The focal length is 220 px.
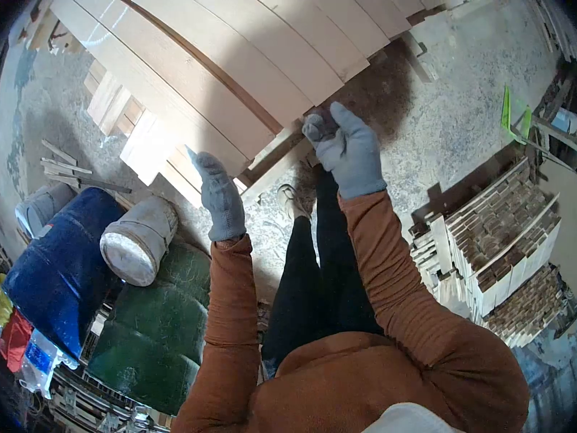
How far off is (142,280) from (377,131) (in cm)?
123.8

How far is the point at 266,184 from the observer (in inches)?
35.41

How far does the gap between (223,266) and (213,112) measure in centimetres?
19.4

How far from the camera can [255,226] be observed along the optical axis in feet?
3.738

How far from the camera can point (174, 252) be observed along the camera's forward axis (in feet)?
3.468

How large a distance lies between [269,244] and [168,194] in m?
0.612

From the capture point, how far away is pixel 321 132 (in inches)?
10.22

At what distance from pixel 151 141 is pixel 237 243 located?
462mm

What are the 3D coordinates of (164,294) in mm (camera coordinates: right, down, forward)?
(-592, 367, 889)

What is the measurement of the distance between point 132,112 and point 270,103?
50.2cm

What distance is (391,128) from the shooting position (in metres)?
0.827

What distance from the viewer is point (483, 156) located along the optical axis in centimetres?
88.0

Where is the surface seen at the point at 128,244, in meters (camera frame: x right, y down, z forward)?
(-0.673, 0.117, 0.745)

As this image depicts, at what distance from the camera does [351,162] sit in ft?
0.785

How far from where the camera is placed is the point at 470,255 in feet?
2.525

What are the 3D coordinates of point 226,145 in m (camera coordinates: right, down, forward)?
(-0.078, -0.088, 0.257)

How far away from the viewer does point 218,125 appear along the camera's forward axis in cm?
24.1
